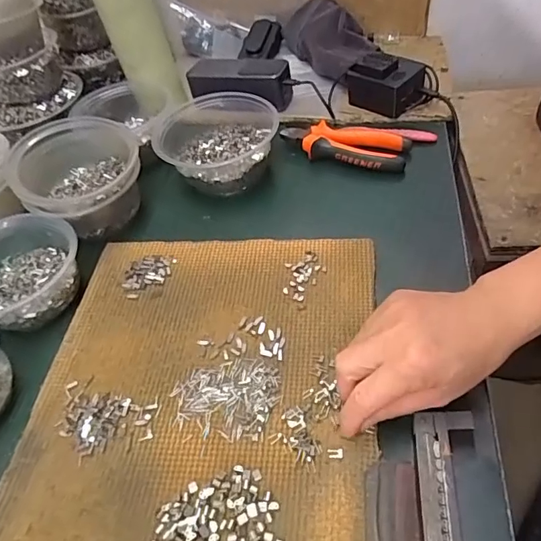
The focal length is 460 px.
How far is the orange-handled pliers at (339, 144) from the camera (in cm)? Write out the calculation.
Edges: (280, 135), (407, 154)
Physical span across the line of sight ≈ 15.1 cm
Apparent span = √((407 − 280)² + (154 − 135)²) = 128 px
Distance from the camera = focal length × physical span ÷ apparent span = 460 × 15.1 ÷ 128 = 54.3 cm
